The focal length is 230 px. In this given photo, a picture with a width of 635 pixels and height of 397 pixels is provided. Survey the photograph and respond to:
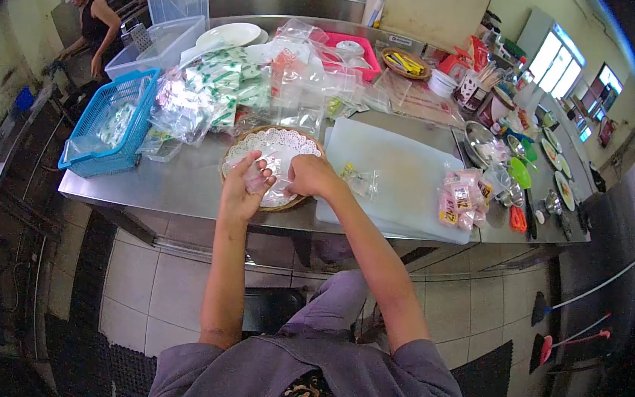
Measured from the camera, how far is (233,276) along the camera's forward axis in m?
0.329

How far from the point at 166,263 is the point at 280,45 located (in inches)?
48.32

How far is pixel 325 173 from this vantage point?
35.0 centimetres

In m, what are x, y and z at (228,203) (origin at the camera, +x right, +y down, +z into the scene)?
(-0.129, 0.008, 0.323)

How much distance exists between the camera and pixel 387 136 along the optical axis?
0.495 m

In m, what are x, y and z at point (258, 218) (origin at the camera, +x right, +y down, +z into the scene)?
(-0.111, 0.039, 0.431)

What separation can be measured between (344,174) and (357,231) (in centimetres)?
14.8

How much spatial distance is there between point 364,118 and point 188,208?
0.481 m

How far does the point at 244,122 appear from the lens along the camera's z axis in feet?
1.618

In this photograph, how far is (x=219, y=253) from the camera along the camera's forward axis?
323 millimetres

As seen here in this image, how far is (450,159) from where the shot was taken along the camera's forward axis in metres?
0.494

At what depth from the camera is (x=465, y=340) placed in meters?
1.073

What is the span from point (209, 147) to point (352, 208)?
1.286 ft

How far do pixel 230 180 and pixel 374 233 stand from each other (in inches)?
8.89

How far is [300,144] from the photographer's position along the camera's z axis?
18.78 inches

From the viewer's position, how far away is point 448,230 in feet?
1.370

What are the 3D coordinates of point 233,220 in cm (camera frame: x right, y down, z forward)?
(-12.4, 3.3, 32.7)
